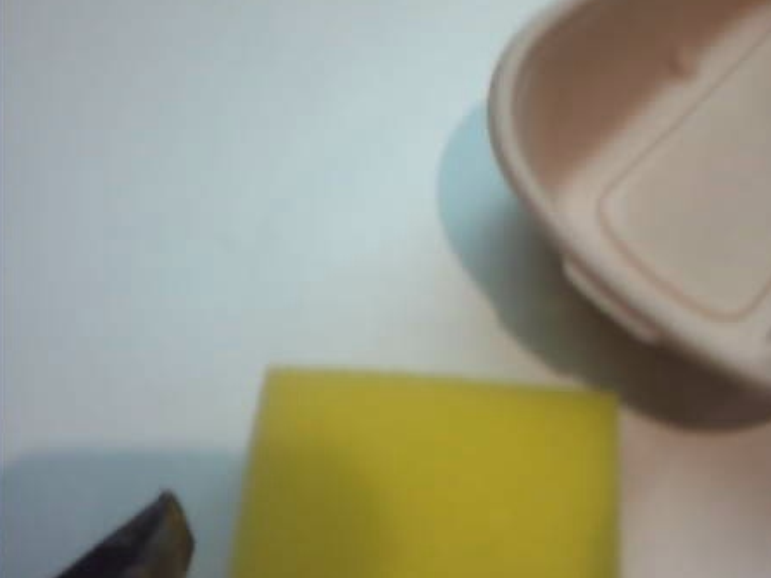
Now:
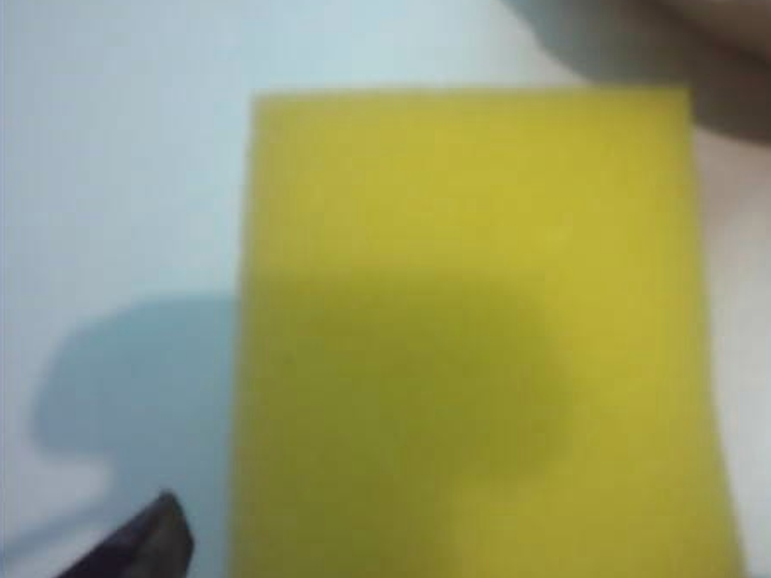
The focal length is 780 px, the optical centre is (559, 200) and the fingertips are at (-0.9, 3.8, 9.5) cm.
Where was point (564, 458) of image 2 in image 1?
out of view
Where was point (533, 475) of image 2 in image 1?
out of view
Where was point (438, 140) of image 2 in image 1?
[421, 416]
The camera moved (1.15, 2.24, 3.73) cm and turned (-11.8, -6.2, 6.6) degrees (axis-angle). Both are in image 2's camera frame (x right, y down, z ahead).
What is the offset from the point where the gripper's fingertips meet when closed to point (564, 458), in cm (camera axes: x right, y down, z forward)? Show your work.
Same point in image 1: out of view, so can't triangulate
Depth ≈ 10.9 cm
Right of the camera = (x - centre x) * depth / focal length = (564 - 559) * 10.9 / 780 = 0.1 cm
Down from the camera = (y - centre y) * depth / focal length = (458 - 200) * 10.9 / 780 = 3.6 cm
From the fingertips = (right, down, depth) - fingertips = (0.1, 3.6, 10.9) - (-0.9, 3.8, 9.5) = (1.0, -0.2, 1.4) cm
Between the fingers? maybe
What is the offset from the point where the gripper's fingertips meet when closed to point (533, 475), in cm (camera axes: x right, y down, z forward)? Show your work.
Same point in image 1: out of view, so can't triangulate
Depth ≈ 10.8 cm
Right of the camera = (x - centre x) * depth / focal length = (533 - 559) * 10.8 / 780 = -0.4 cm
Down from the camera = (y - centre y) * depth / focal length = (475 - 200) * 10.8 / 780 = 3.8 cm
From the fingertips = (right, down, depth) - fingertips = (-0.4, 3.8, 10.8) - (-0.9, 3.8, 9.5) = (0.5, 0.0, 1.3) cm
Between the fingers? maybe
